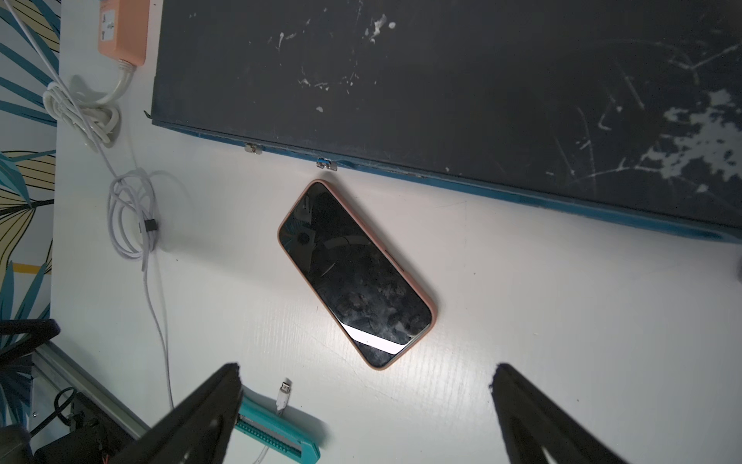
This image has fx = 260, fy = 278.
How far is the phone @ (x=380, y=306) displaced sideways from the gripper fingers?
Right by 0.4in.
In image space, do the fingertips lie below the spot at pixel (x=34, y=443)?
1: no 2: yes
1
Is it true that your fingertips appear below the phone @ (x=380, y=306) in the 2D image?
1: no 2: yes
2
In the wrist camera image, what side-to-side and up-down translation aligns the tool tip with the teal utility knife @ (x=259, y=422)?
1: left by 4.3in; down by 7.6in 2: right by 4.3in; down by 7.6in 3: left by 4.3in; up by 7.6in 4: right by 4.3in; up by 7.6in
1
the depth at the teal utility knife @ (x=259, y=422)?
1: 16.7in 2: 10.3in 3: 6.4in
2
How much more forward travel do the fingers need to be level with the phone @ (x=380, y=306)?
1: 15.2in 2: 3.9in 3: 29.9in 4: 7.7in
2
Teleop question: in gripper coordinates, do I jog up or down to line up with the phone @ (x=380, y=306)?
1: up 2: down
2
